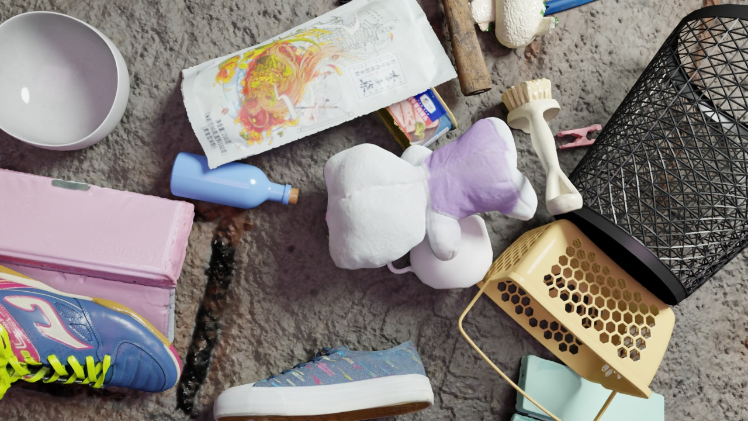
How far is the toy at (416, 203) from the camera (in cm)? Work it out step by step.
Edge pixels: (326, 223), (530, 181)
Actual span across the view ≈ 20.6 cm
Span in the image = √((530 − 326)² + (223 − 181)²) = 208 px
Focal length ≈ 540 px
Depth = focal length × actual span / span in the image = 540 × 20.6 / 208 = 53.5 cm
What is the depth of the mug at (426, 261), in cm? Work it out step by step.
Edge pixels: (389, 269), (485, 223)
Actual span across the view ≈ 11.8 cm
Span in the image = √((485 − 389)² + (269 − 223)²) = 106 px
Depth = focal length × actual span / span in the image = 540 × 11.8 / 106 = 60.1 cm
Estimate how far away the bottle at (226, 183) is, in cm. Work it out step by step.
Edge pixels: (171, 172), (297, 197)
Actual span across the view ≈ 13.9 cm
Span in the image = √((297 − 171)² + (197 − 172)²) = 128 px
Depth = focal length × actual span / span in the image = 540 × 13.9 / 128 = 58.6 cm
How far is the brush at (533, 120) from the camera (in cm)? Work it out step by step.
Edge pixels: (525, 81), (557, 214)
Actual span across the view ≈ 13.4 cm
Span in the image = √((557 − 525)² + (214 − 81)²) = 137 px
Depth = focal length × actual span / span in the image = 540 × 13.4 / 137 = 52.8 cm
